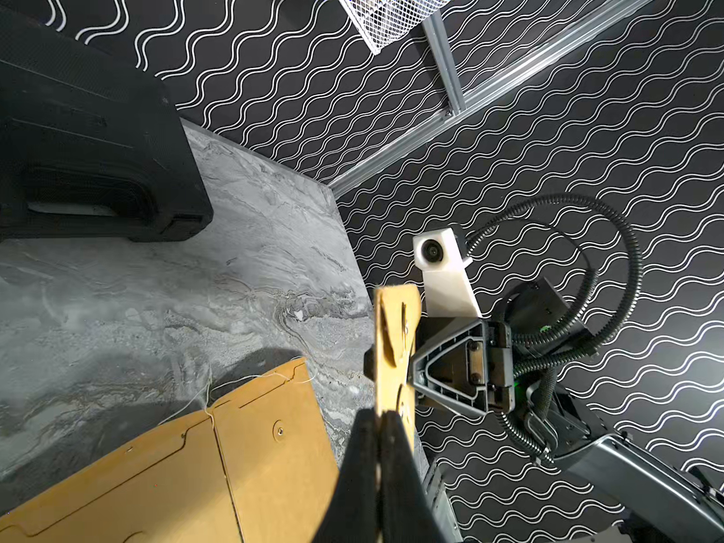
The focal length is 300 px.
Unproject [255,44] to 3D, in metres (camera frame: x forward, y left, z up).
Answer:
(0.445, 0.155, 0.314)

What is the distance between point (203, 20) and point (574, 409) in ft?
1.990

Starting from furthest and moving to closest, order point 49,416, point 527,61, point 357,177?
point 357,177 → point 527,61 → point 49,416

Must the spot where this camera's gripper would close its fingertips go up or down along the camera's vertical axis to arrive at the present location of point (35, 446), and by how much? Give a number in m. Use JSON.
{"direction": "down", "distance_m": 0.071}

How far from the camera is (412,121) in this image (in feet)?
2.486

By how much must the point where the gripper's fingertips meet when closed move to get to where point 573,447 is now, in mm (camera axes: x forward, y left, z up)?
(185, -194, -110)

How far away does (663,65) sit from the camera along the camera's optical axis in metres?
0.553

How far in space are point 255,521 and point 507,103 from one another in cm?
86.1

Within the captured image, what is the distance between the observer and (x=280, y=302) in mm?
511

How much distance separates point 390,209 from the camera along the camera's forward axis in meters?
0.834

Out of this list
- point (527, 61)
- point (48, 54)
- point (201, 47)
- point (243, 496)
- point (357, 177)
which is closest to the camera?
point (48, 54)

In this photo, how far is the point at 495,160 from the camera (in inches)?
27.77

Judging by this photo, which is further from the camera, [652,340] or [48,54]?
[652,340]

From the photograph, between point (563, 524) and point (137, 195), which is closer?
point (137, 195)

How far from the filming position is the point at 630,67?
57.9 centimetres

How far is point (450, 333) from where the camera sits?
0.759ft

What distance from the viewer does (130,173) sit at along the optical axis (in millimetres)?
301

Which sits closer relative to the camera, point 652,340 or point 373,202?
point 652,340

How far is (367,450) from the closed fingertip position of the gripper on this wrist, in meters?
0.021

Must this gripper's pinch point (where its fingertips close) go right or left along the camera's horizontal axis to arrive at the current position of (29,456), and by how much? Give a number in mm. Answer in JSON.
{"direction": "left", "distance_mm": 239}

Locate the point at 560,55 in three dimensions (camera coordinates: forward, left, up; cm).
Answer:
(64.2, -45.5, 46.2)

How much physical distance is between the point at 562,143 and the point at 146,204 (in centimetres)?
76.5

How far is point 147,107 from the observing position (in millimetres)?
345

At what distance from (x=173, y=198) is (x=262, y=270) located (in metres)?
0.188

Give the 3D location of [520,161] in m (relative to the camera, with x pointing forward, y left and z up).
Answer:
(0.678, -0.374, 0.243)

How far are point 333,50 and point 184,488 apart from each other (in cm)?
58.2

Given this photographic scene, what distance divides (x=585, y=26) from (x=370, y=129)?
51.0 centimetres
